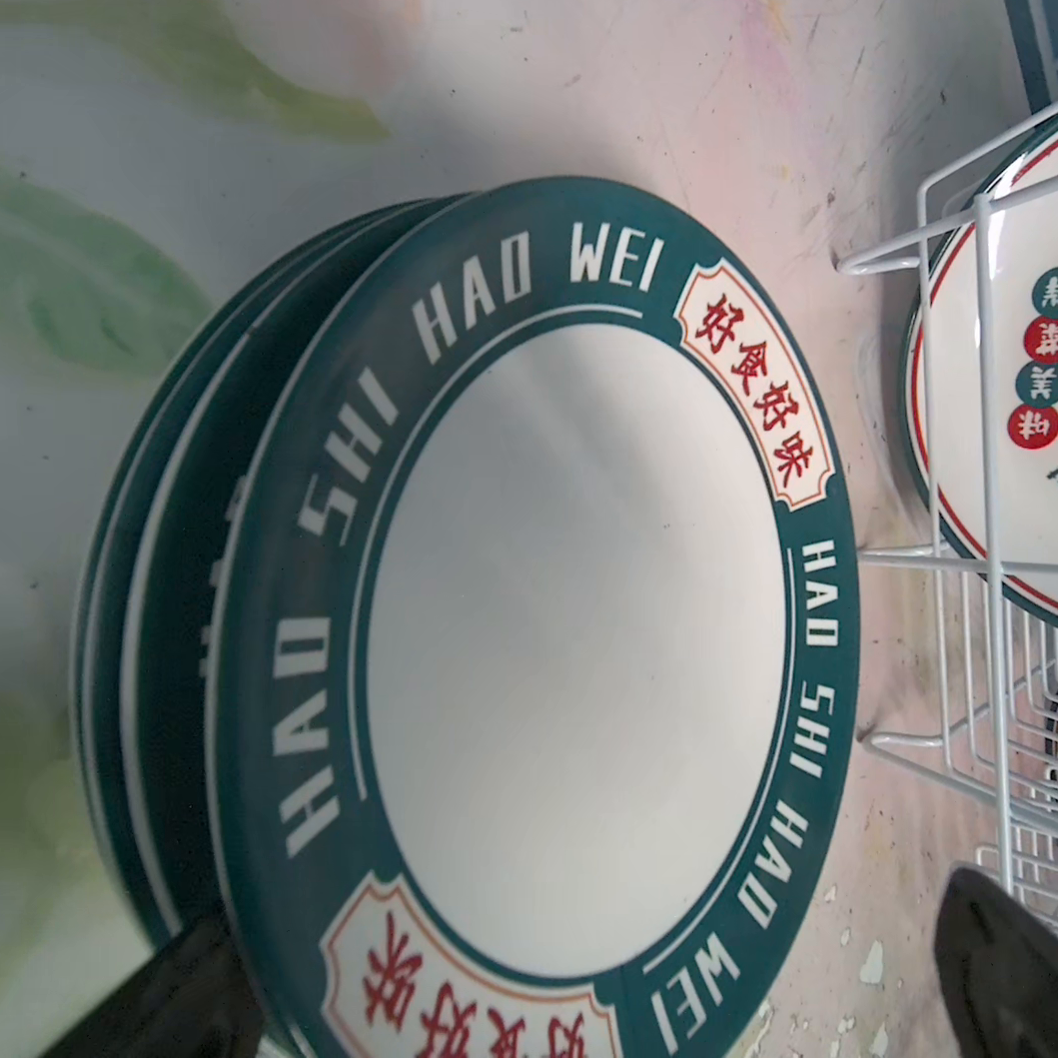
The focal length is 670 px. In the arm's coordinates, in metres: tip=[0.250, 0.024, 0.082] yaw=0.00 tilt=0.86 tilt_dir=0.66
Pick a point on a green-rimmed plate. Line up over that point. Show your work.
Green-rimmed plate: at (531, 685)
Spot straight below the gripper: (459, 822)
Error right in the image ≈ 0.022 m
Error up in the image ≈ 0.018 m
Image right, in the arm's axes = (cos(yaw), sin(yaw)) = (cos(0.00), sin(0.00)) = (1.000, 0.000)
Image up, in the arm's axes = (-sin(yaw), cos(yaw)) = (0.000, 1.000)
Move = error right × image right + error up × image up = 0.022 × (1.000, 0.000) + 0.018 × (0.000, 1.000) = (0.022, 0.018) m
Target = tip + move = (0.250, 0.024) + (0.022, 0.018) = (0.272, 0.042) m
Length of the move = √(0.022² + 0.018²) = 0.028 m
Lined up before the move (within 0.02 m)? 0.028 ≥ 0.02, so no
